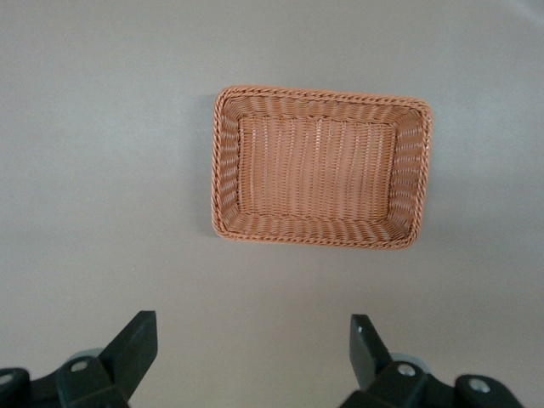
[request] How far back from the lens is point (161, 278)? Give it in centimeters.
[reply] 61.3
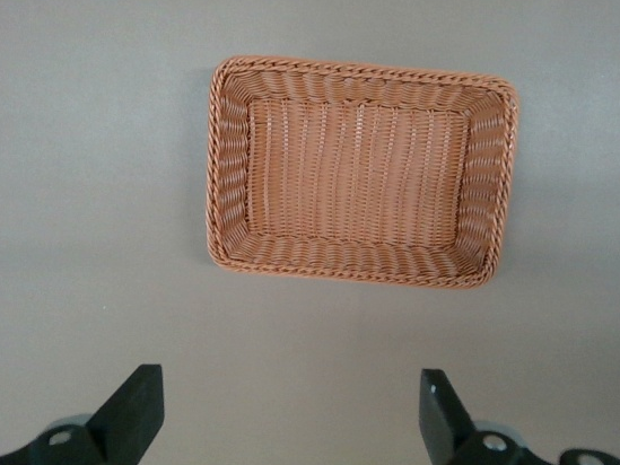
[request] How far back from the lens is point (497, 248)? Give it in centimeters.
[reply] 50.3
